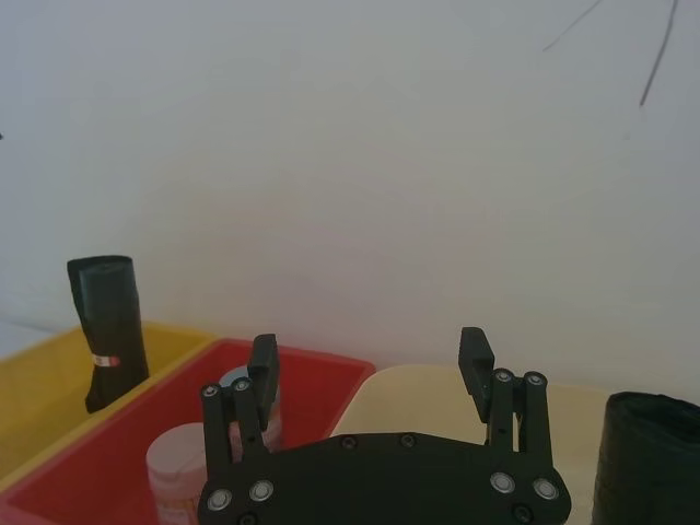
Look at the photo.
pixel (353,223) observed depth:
0.42 m.
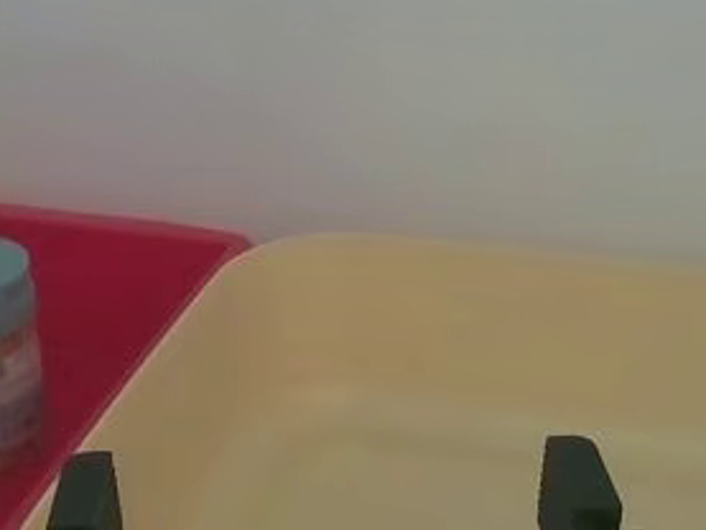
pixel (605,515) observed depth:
0.16 m.
